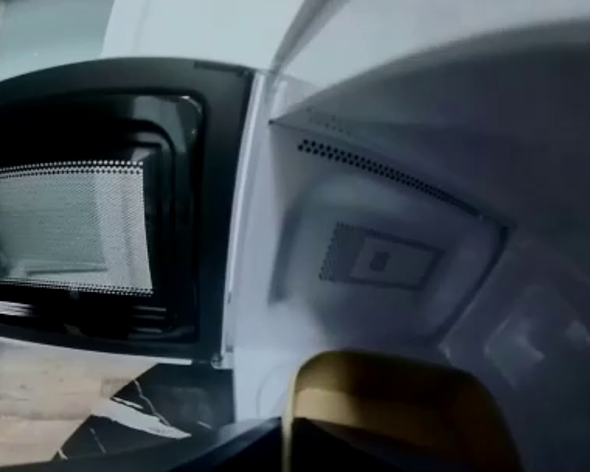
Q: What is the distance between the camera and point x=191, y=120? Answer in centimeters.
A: About 12.9 centimeters.
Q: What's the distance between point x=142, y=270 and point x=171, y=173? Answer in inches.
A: Close to 3.4 inches.
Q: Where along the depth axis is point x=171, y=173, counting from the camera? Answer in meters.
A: About 0.143 meters.
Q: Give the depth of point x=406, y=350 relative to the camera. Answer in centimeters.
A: 23.0 centimeters from the camera.
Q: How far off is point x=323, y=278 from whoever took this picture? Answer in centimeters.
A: The camera is 19.2 centimeters from point x=323, y=278.
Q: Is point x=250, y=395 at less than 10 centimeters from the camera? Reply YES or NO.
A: NO
